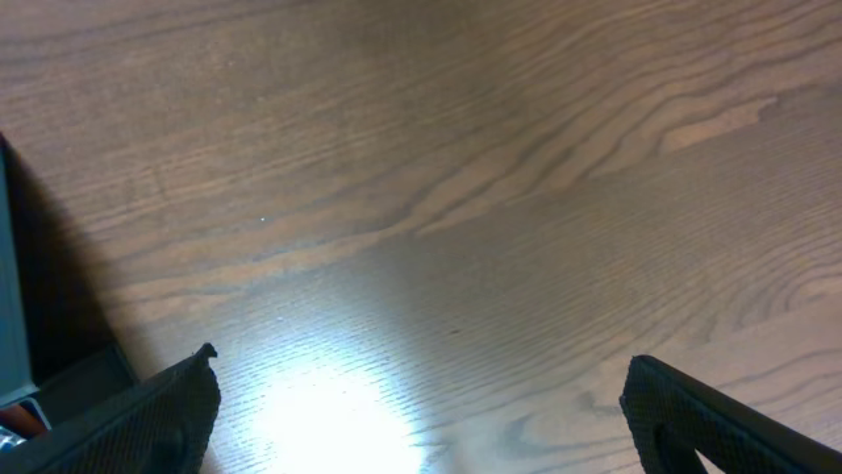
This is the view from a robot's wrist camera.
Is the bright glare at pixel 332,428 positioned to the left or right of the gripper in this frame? Left
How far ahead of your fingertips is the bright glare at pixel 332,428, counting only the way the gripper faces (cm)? 17.9 cm
